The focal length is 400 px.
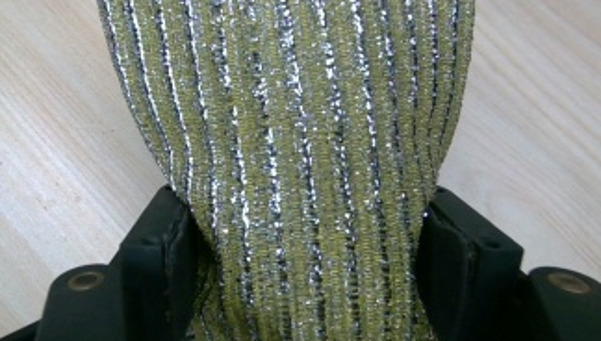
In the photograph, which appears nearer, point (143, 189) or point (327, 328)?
point (327, 328)

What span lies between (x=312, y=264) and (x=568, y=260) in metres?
0.14

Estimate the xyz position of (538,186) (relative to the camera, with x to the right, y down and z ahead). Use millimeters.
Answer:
(98, 7, 175)

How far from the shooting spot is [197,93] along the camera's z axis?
7.3 centimetres

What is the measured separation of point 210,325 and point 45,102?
0.441ft

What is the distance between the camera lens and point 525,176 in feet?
0.57

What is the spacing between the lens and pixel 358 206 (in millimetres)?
78

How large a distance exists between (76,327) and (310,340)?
0.143ft

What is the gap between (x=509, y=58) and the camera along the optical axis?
0.18m

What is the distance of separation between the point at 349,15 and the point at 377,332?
0.06m

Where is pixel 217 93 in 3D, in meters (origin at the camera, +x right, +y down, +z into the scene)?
(-0.015, -0.014, 0.073)

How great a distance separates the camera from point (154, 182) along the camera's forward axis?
160 millimetres

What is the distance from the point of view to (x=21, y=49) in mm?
166

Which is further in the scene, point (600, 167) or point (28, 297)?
point (600, 167)

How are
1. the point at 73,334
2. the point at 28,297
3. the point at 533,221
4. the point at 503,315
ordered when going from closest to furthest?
the point at 73,334, the point at 503,315, the point at 28,297, the point at 533,221

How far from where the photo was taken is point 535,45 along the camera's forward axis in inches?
7.35

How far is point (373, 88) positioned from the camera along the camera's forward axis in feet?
0.24

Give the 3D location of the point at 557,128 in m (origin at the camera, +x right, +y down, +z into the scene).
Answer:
(0.108, -0.017, 0.180)

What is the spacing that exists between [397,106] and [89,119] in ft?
0.45

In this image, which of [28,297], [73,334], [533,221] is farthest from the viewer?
[533,221]

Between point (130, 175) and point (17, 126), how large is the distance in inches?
2.09

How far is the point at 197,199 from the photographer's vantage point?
79mm

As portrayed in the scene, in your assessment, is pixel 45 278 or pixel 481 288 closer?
pixel 481 288
